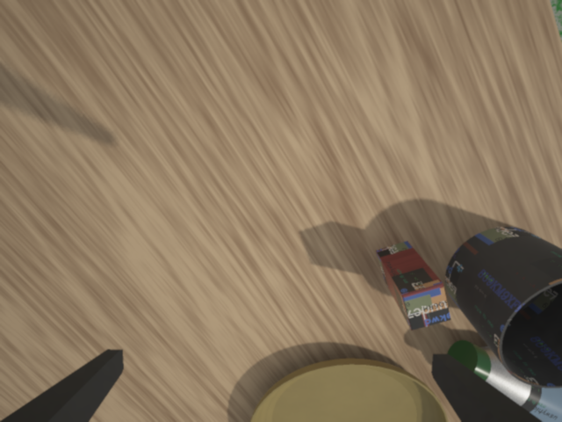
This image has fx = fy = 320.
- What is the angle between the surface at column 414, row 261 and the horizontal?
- approximately 90 deg
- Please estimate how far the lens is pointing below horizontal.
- approximately 70 deg
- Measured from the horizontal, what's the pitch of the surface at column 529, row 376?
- approximately 89 deg
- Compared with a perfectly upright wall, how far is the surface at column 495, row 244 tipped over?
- approximately 2 deg
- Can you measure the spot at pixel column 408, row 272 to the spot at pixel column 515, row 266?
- approximately 0.062 meters
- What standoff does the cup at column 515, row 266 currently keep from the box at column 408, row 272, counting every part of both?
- approximately 0.023 meters
